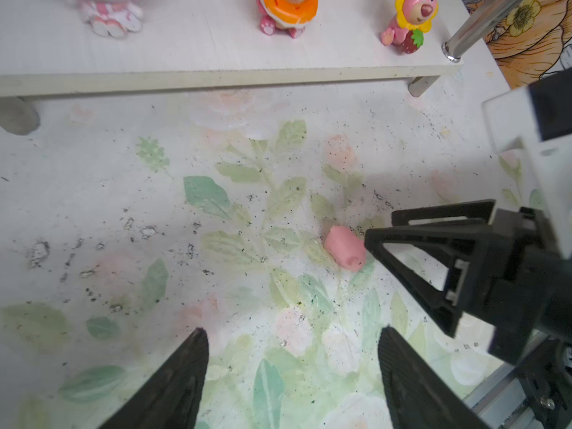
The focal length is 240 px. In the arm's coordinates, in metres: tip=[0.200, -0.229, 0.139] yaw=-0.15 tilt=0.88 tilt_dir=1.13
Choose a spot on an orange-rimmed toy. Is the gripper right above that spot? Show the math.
Orange-rimmed toy: at (286, 15)
Where the gripper would land: (245, 324)
Error right in the picture ≈ 0.003 m
Error up in the picture ≈ 0.219 m
Picture right, in the arm's axes = (cos(yaw), sin(yaw)) = (cos(-0.15), sin(-0.15)) = (0.989, -0.149)
Picture up, in the arm's axes = (-sin(yaw), cos(yaw)) = (0.149, 0.989)
Move = error right * picture right + error up * picture up = 0.003 * (0.989, -0.149) + 0.219 * (0.149, 0.989) = (0.036, 0.216) m
New position = tip + move = (0.200, -0.229) + (0.036, 0.216) = (0.236, -0.013) m
Length of the move = sqrt(0.036^2 + 0.216^2) = 0.219 m
Lined up (within 0.02 m)? 0.219 >= 0.02, so no
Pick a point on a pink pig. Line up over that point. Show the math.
Pink pig: at (415, 15)
Where the gripper would land: (245, 324)
Error right in the picture ≈ 0.138 m
Error up in the picture ≈ 0.272 m
Picture right, in the arm's axes = (cos(yaw), sin(yaw)) = (cos(-0.15), sin(-0.15)) = (0.989, -0.149)
Picture up, in the arm's axes = (-sin(yaw), cos(yaw)) = (0.149, 0.989)
Move = error right * picture right + error up * picture up = 0.138 * (0.989, -0.149) + 0.272 * (0.149, 0.989) = (0.177, 0.248) m
New position = tip + move = (0.200, -0.229) + (0.177, 0.248) = (0.377, 0.019) m
Length of the move = sqrt(0.177^2 + 0.248^2) = 0.305 m
Lined up before the move (within 0.02 m)? 0.305 >= 0.02, so no
